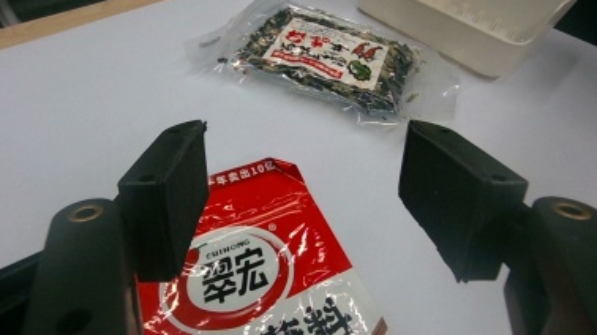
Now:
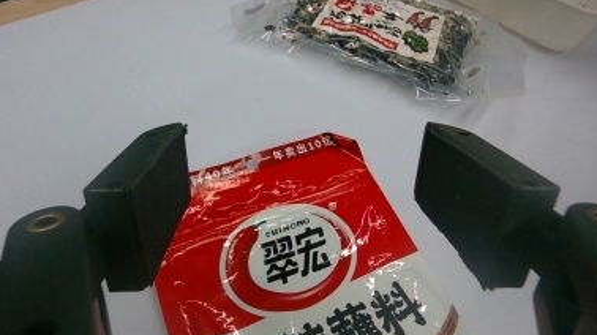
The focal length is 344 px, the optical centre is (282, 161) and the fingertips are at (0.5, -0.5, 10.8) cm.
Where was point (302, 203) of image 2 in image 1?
[243, 225]
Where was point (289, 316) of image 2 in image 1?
[224, 334]
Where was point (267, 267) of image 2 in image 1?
[205, 288]
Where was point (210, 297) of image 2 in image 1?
[151, 319]
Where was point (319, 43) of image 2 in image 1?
[269, 73]
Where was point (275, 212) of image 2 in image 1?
[217, 234]
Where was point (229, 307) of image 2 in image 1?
[167, 327]
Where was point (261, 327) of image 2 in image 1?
out of view
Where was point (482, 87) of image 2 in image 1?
[419, 112]
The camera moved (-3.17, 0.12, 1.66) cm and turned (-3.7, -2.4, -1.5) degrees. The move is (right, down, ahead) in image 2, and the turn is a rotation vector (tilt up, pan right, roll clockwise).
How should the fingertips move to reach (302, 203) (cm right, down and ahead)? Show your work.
In image 1: (243, 225)
Lens distortion: small
Without the rotation = (243, 225) rotated by (3.7, 2.4, 1.5) degrees = (256, 201)
Disparity in x = 256 - 302 = -46 px
Pixels from centre = 256 - 282 = -26 px
Depth = (focal length * move right - pixels from centre * move ahead) / disparity = (344 * (-3.17) - (-26) * 1.66) / (-46) = (-1090.48 - (-43.16)) / (-46) = -1047.32 / (-46) = 22.8 cm
Right of the camera = (x - centre x) * depth / focal length = (302 - 282) * 22.8 / 344 = 1.3 cm
Down from the camera = (y - centre y) * depth / focal length = (203 - 161) * 22.8 / 344 = 2.8 cm
Offset = (right, down, depth) - fingertips = (1.3, 2.8, 22.8) - (0.5, -0.5, 10.8) = (0.8, 3.3, 12.0) cm
Would the fingertips close on that exact spot? no
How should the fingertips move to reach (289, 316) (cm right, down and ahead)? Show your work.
In image 1: (224, 334)
Lens distortion: small
Without the rotation = (224, 334) rotated by (3.7, 2.4, 1.5) degrees = (236, 305)
Disparity in x = 236 - 289 = -53 px
Pixels from centre = 236 - 282 = -46 px
Depth = (focal length * move right - pixels from centre * move ahead) / disparity = (344 * (-3.17) - (-46) * 1.66) / (-53) = (-1090.48 - (-76.36)) / (-53) = -1014.12 / (-53) = 19.1 cm
Right of the camera = (x - centre x) * depth / focal length = (289 - 282) * 19.1 / 344 = 0.4 cm
Down from the camera = (y - centre y) * depth / focal length = (316 - 161) * 19.1 / 344 = 8.6 cm
Offset = (right, down, depth) - fingertips = (0.4, 8.6, 19.1) - (0.5, -0.5, 10.8) = (-0.1, 9.1, 8.3) cm
Would the fingertips close on that exact spot? no
